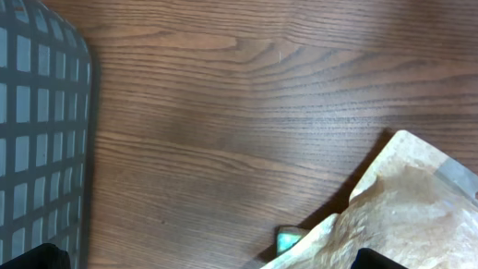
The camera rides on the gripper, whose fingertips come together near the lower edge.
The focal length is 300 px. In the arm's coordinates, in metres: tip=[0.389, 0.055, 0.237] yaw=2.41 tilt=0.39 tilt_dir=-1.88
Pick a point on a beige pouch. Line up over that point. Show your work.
Beige pouch: pixel (415, 216)
Where the gripper would land: (243, 165)
Offset right in the picture ≈ 0.142 m
Offset up in the picture ≈ -0.027 m
Picture right, in the arm's axes = (cos(yaw), sin(yaw)) = (cos(2.41), sin(2.41)) = (-0.744, 0.668)
Picture up, in the arm's axes = (-sin(yaw), cos(yaw)) = (-0.668, -0.744)
Move = offset right · picture right + offset up · picture up = 0.142 · (-0.744, 0.668) + (-0.027) · (-0.668, -0.744) = (-0.088, 0.115) m
New position = tip + move = (0.389, 0.055) + (-0.088, 0.115) = (0.301, 0.170) m
Distance to move = √((-0.088)² + 0.115²) = 0.145 m
Lined up before the move (within 0.02 m)? 0.145 ≥ 0.02, so no
